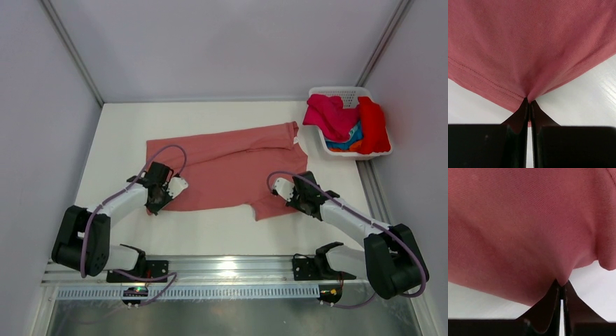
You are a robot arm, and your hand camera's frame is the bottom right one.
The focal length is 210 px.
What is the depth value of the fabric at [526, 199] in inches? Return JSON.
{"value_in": 4.3}

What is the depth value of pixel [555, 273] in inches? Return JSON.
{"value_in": 5.4}

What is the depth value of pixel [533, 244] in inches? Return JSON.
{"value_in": 4.8}

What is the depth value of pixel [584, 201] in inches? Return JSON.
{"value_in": 4.5}

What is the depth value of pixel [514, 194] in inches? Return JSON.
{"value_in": 4.2}

